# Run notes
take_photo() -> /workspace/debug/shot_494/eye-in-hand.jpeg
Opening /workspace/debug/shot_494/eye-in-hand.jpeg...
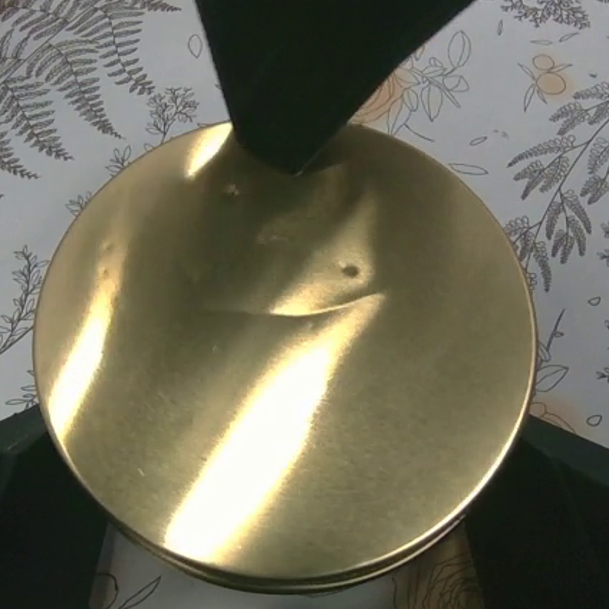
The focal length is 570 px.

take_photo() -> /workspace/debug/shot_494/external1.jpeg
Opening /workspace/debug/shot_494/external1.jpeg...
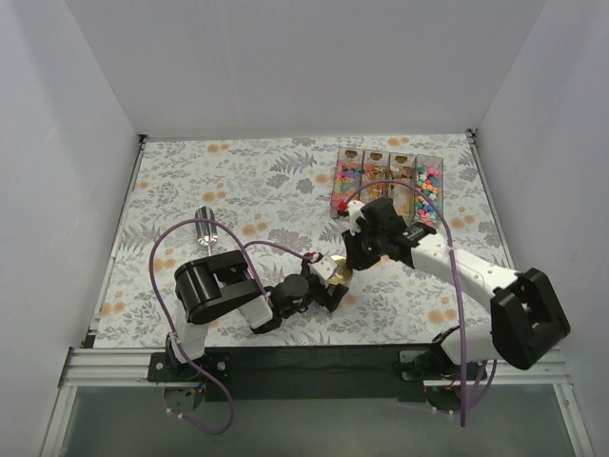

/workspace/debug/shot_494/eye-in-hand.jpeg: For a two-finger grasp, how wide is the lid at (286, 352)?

The lid at (286, 352) is roughly 7.8 centimetres across.

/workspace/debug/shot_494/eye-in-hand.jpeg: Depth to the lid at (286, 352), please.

The distance from the camera to the lid at (286, 352) is 8.8 centimetres.

